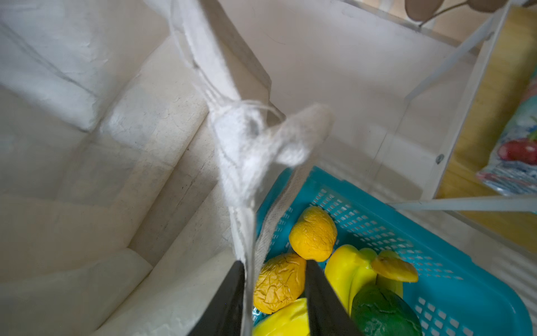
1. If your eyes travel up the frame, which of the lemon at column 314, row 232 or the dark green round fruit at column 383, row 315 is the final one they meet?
the lemon
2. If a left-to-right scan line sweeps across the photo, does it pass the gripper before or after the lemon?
before
